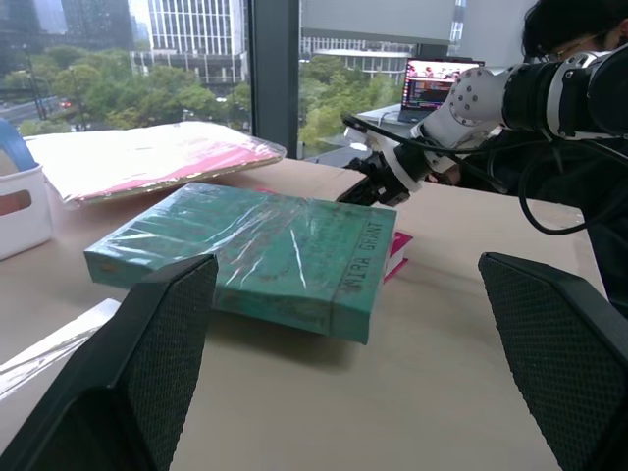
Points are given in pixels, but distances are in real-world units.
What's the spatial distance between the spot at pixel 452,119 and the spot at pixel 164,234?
286 mm

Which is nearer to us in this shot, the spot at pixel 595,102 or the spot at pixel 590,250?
The spot at pixel 595,102

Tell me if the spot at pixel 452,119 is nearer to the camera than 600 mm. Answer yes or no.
Yes

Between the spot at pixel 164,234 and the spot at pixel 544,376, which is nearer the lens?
The spot at pixel 544,376

